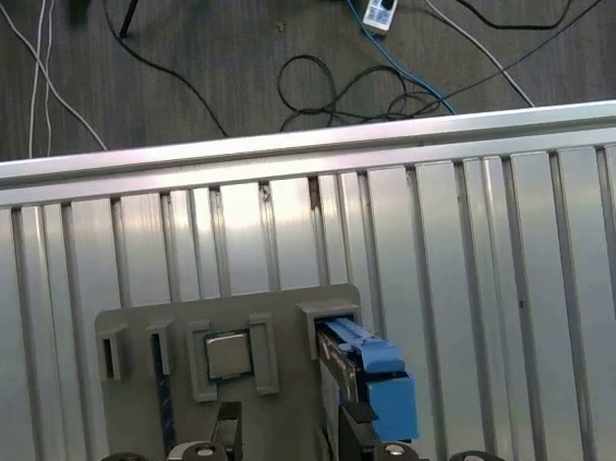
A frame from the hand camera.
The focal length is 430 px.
The small square processor chip has a width of 0.031 meters.
The real-world distance between the straight edge rail at pixel (246, 152) and the grey holder at pixel (246, 306) is approximately 0.123 meters.
The depth of the disk is 0.186 meters.
